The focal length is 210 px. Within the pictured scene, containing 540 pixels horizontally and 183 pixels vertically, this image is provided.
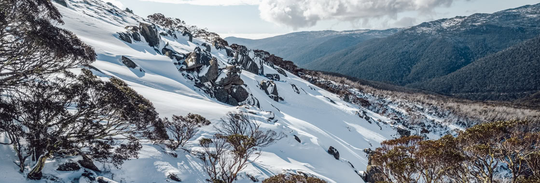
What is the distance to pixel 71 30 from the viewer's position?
3447cm

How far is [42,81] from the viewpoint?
913 cm

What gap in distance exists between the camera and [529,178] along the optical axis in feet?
25.0

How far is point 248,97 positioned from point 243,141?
26.2m

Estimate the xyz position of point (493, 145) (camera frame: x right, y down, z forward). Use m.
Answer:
(10.48, 2.52, 9.96)

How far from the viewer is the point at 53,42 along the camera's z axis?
8548 millimetres

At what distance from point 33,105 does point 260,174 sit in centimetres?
1171

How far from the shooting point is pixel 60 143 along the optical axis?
328 inches

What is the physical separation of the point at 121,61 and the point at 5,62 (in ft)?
74.6

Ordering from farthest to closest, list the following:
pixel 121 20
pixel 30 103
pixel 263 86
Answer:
pixel 121 20
pixel 263 86
pixel 30 103

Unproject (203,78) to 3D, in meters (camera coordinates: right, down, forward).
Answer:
(-10.91, -2.11, 34.97)

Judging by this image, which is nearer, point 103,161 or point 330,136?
point 103,161

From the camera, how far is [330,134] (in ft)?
116

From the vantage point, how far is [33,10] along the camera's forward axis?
27.9 feet

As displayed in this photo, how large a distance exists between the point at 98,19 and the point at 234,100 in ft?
145

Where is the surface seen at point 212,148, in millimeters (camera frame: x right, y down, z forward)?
(-4403, 4294, 16111)

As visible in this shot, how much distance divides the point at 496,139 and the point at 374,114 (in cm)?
5267

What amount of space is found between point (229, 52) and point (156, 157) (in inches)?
2256

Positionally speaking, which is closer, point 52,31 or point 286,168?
point 52,31

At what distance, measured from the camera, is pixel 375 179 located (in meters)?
20.3

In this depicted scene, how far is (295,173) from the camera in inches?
617

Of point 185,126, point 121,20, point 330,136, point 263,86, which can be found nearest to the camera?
point 185,126

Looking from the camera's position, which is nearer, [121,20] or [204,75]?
[204,75]
